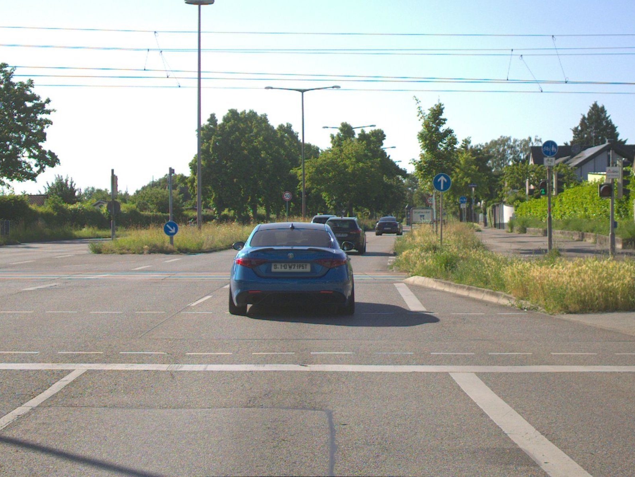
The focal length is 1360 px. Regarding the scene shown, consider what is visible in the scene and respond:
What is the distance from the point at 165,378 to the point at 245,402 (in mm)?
1706

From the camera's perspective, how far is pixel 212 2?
6704cm

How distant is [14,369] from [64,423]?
362 cm

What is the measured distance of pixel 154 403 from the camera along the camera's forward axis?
429 inches

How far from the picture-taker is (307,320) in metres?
19.2

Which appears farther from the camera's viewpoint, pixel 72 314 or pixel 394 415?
pixel 72 314

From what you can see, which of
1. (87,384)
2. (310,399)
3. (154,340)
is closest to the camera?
(310,399)

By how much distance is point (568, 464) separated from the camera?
8.34 metres

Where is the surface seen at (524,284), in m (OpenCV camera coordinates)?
(3.56, 0.79, 23.45)

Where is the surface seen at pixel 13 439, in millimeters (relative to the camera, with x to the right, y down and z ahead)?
(-1988, 1304, 8881)

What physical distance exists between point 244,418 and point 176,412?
648mm

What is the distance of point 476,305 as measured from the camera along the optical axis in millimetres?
22532

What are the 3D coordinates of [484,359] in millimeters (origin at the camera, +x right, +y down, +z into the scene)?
(1763, 1271, 14361)

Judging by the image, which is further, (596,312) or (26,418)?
(596,312)

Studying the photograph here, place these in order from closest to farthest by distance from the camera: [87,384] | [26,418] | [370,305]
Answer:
[26,418]
[87,384]
[370,305]

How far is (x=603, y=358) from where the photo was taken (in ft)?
48.1

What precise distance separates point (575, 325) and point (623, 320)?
3.02ft

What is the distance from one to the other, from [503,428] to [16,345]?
7.17 meters

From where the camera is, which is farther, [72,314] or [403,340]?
[72,314]

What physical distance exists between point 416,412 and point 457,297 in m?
14.2

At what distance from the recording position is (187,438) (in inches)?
358

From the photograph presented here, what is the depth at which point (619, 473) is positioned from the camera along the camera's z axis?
26.5ft

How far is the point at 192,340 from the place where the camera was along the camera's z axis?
1605 cm
